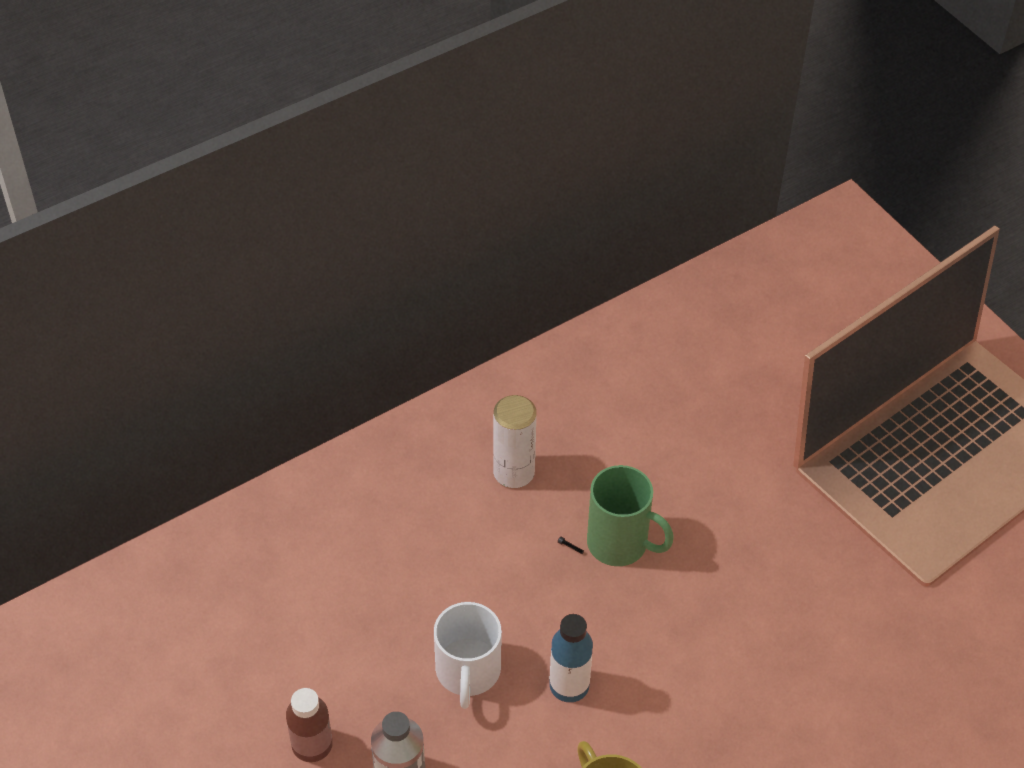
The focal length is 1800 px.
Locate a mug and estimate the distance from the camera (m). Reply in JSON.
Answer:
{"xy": [622, 531], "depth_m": 2.172}

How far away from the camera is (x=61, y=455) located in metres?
2.303

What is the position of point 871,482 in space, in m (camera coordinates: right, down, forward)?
(0.459, 0.126, 2.300)

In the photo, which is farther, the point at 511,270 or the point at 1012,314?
the point at 1012,314

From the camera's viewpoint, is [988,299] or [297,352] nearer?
[297,352]

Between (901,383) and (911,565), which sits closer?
(911,565)

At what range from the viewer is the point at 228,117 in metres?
3.660

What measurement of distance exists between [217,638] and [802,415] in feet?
2.513

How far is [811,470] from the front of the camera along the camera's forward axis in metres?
2.311

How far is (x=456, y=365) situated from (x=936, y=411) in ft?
2.337

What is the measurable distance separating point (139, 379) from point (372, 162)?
0.404 meters

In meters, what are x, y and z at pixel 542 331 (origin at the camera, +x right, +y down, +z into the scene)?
(0.046, -0.080, 2.745)

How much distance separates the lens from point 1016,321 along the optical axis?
334.3cm

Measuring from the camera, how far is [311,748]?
203.9cm

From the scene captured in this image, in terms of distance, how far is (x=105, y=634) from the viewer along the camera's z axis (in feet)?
7.111

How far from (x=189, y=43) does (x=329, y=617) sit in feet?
6.405

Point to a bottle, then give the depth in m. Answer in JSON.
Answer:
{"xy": [397, 743], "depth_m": 1.965}

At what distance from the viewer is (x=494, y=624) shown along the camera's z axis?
2.103m

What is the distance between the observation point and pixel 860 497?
2.286m
